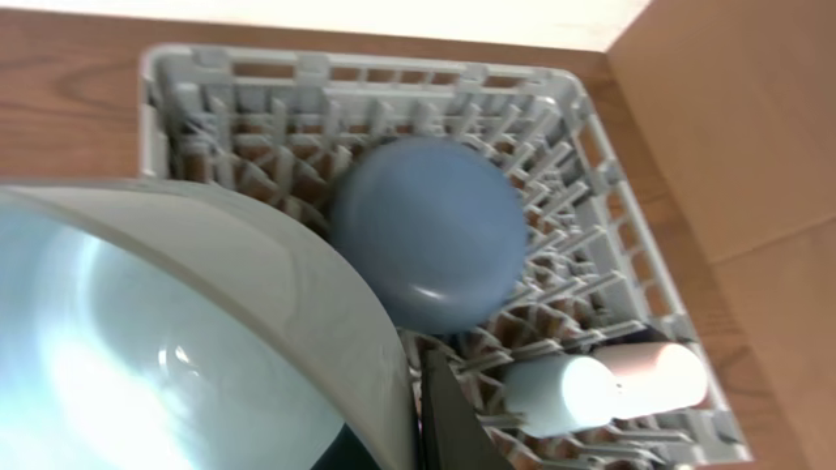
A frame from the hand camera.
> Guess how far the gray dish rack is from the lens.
18.1 inches.
